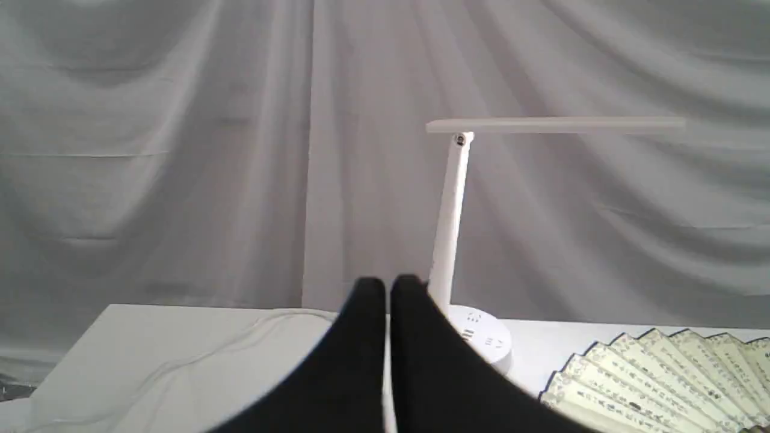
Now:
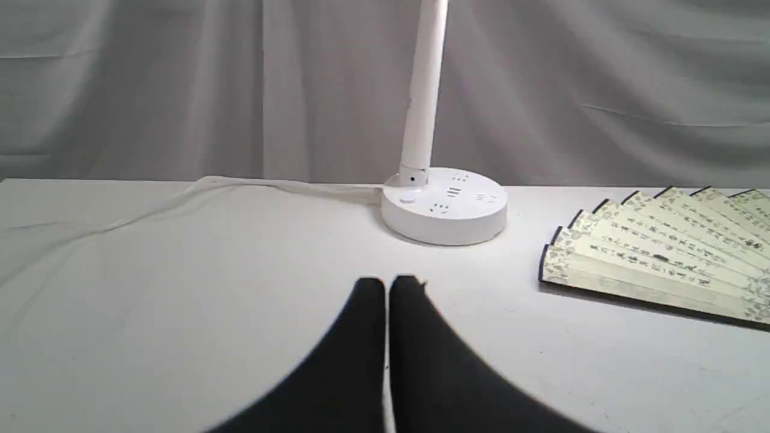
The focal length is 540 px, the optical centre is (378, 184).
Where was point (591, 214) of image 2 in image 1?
[581, 357]
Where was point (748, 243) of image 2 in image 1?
[710, 393]
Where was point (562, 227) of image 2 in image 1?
[556, 372]
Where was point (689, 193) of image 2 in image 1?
[669, 335]
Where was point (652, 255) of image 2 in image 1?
[628, 402]
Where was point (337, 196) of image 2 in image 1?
hidden
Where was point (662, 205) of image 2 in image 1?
[642, 350]
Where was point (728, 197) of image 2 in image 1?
[702, 340]
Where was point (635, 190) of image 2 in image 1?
[623, 331]
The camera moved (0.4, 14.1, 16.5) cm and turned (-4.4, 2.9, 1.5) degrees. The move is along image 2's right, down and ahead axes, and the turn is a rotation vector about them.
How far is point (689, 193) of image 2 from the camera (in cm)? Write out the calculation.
In image 1: (669, 335)
Lens distortion: small
Corrected for the turn = (669, 335) rotated by (4.4, -2.9, -1.5) degrees = (633, 281)
Parallax in y = 281 - 193 = 88 px
Pixels from centre = 281 - 184 = 97 px
Depth = (focal length · move down - pixels from centre · move ahead) / parallax = (540 · 14.1 - 97 · 16.5) / 88 = (7614 - 1600.5) / 88 = 6013.5 / 88 = 68.3 cm
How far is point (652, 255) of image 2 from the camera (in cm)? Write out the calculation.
In image 1: (628, 402)
Lens distortion: small
Corrected for the turn = (628, 402) rotated by (4.4, -2.9, -1.5) degrees = (594, 345)
Parallax in y = 345 - 255 = 90 px
Pixels from centre = 345 - 184 = 161 px
Depth = (focal length · move down - pixels from centre · move ahead) / parallax = (540 · 14.1 - 161 · 16.5) / 90 = (7614 - 2656.5) / 90 = 4957.5 / 90 = 55.1 cm
